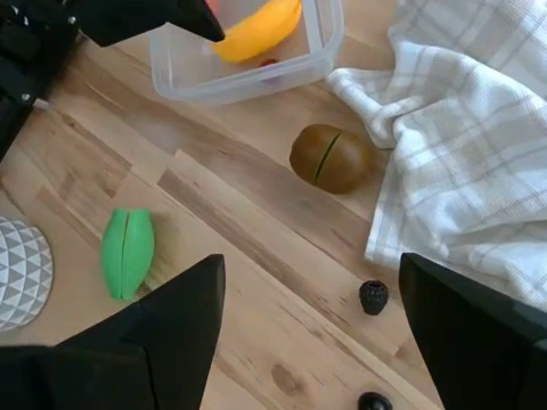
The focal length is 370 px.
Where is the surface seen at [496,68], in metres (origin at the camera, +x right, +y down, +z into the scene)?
(0.166, -0.102, 0.270)

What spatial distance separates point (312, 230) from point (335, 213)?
0.98 inches

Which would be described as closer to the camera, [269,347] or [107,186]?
[269,347]

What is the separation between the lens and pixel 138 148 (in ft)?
1.325

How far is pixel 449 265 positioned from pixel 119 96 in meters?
0.384

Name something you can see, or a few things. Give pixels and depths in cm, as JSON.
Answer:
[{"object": "kiwi", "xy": [331, 158], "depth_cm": 28.6}]

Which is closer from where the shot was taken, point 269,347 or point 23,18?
point 269,347

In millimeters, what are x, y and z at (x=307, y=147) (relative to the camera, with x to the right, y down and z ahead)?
(27, -46, 294)

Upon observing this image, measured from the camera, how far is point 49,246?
0.426m

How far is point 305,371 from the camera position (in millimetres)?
307

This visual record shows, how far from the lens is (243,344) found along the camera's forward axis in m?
0.328

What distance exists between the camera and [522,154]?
252 mm

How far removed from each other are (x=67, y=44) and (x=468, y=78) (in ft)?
1.444

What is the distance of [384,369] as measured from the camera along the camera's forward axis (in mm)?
289

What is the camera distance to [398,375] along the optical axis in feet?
0.937

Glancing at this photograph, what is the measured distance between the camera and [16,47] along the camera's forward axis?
1.377 feet

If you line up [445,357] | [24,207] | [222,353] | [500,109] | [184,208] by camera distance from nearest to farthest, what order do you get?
1. [445,357]
2. [500,109]
3. [222,353]
4. [184,208]
5. [24,207]

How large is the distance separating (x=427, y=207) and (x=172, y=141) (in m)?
0.259
